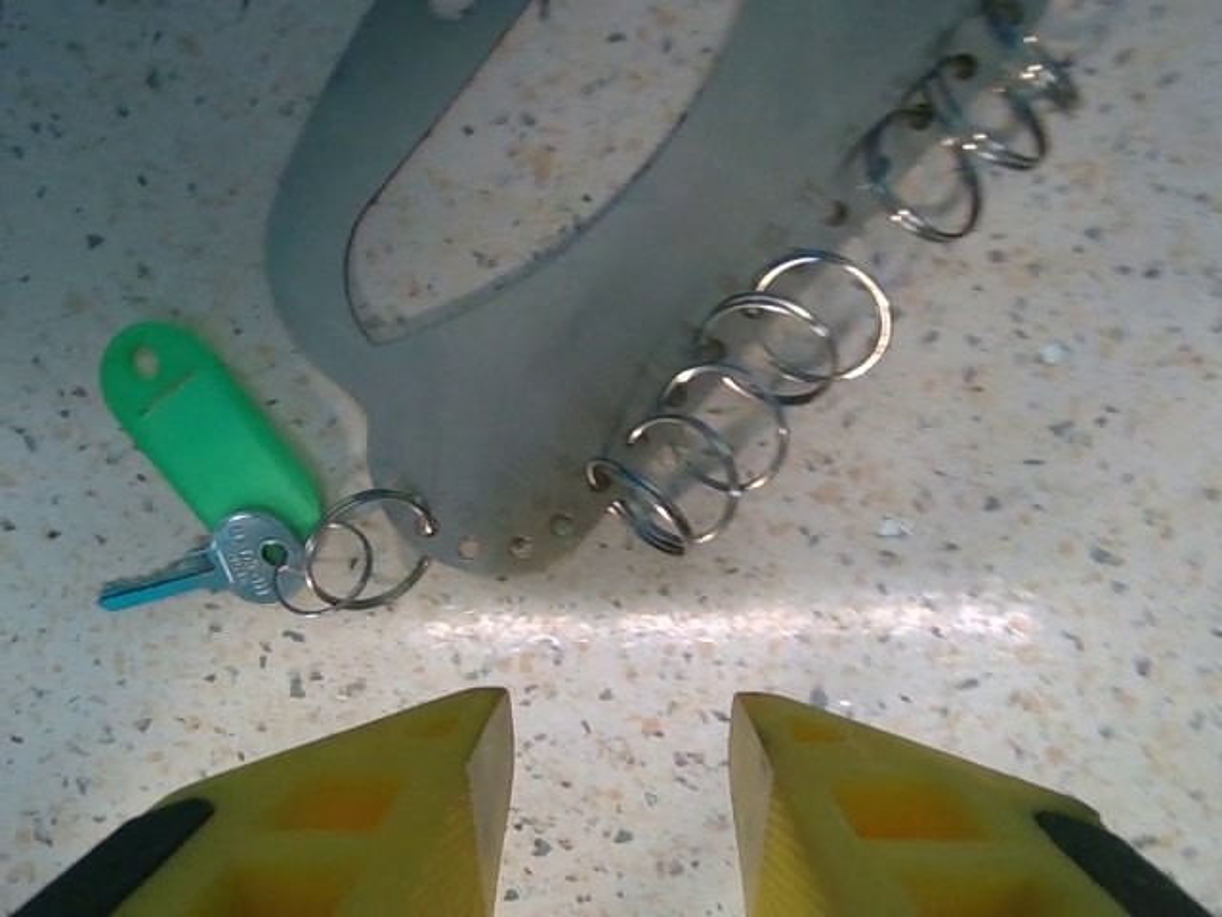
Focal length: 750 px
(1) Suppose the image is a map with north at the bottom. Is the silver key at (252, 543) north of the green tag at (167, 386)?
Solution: Yes
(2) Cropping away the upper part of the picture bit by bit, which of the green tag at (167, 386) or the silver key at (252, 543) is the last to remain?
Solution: The silver key
